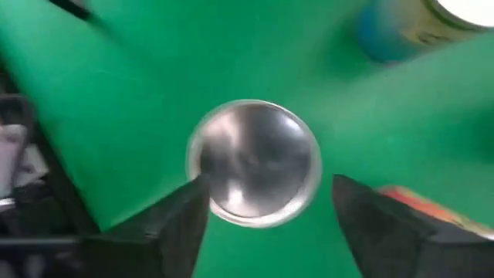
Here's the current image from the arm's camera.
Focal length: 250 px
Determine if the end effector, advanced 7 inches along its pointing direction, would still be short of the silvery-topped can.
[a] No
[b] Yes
[a] No
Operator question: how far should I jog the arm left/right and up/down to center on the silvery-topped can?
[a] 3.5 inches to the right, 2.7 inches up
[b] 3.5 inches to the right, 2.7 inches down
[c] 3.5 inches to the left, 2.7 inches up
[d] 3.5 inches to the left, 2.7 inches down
[a] 3.5 inches to the right, 2.7 inches up
